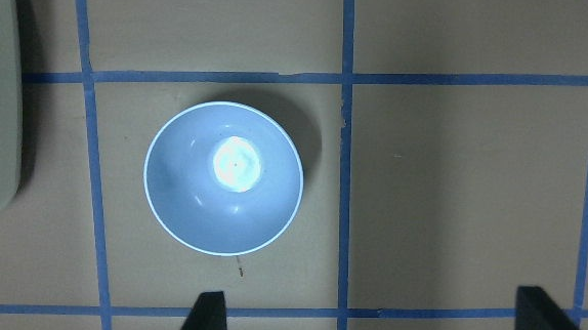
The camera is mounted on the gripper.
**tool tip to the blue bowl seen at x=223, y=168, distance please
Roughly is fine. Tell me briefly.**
316 millimetres.

